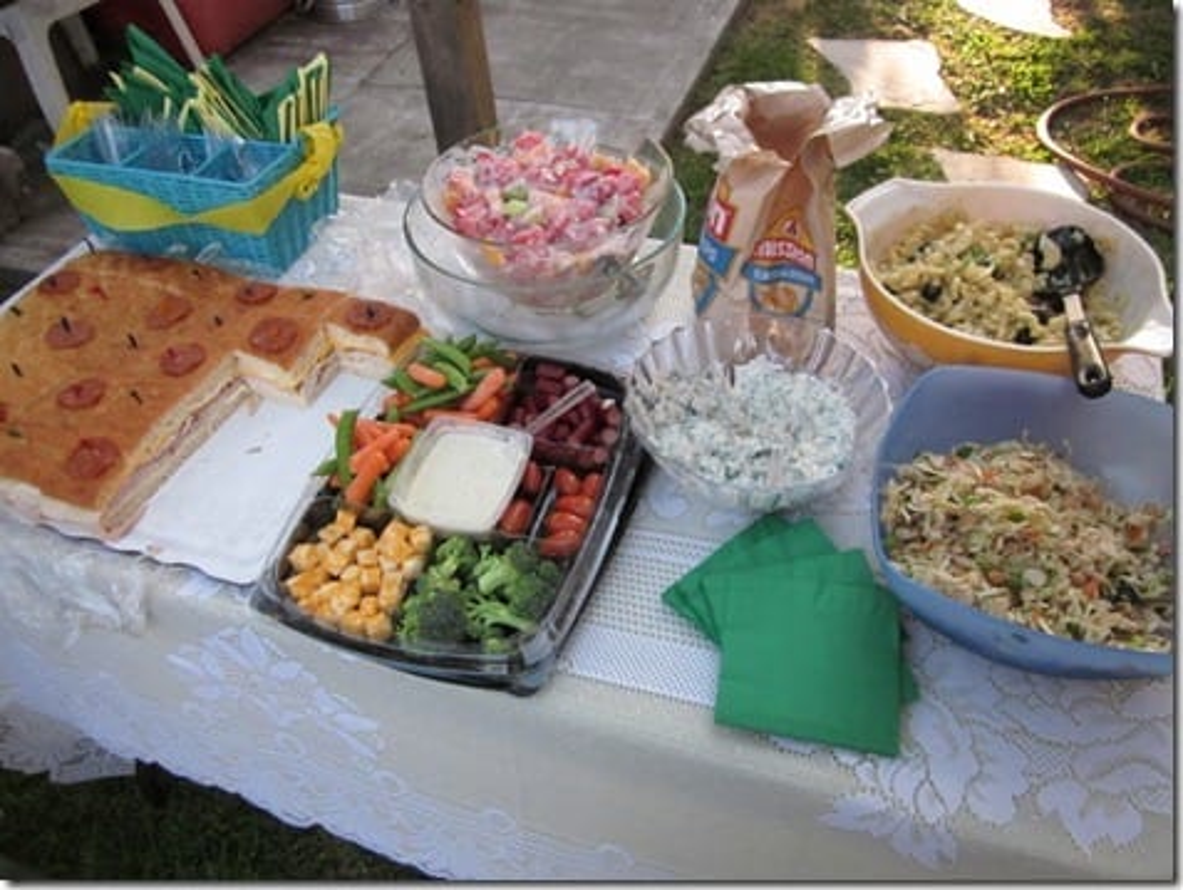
Depth of the large blue bowl located at (1055, 422) from the viewer?
1: 61.7 cm
2: 111.0 cm
3: 358.7 cm
4: 199.5 cm
2
Depth of the blue plastic utensil caddy from the viewer?
1: 133.3 cm
2: 76.7 cm
1
Depth of the clear glass bowl located at (546, 301) from the viewer?
1: 126.8 cm
2: 74.3 cm
1
Depth of the yellow serving bowl located at (1023, 209) from the viewer?
1: 63.9 cm
2: 125.8 cm
2
Depth of the black plastic veggie tray from the viewer?
1: 52.7 cm
2: 106.7 cm
3: 216.0 cm
2
Depth of the spot at pixel (822, 472) from the viewer?
1: 108.8 cm
2: 58.9 cm
1
Find the distance between the spot at pixel (226, 680) and the camera.
1: 245.8 cm
2: 56.2 cm
3: 117.6 cm
3
